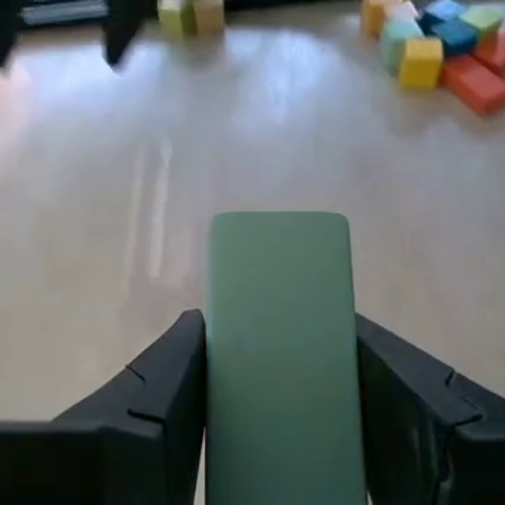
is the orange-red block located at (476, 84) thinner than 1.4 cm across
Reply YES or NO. NO
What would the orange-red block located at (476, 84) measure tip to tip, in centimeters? 6.2 cm
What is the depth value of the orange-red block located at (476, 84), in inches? 14.9 in
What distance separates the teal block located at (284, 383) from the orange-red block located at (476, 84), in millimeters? 398 mm
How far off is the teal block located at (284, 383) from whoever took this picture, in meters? 0.083 m
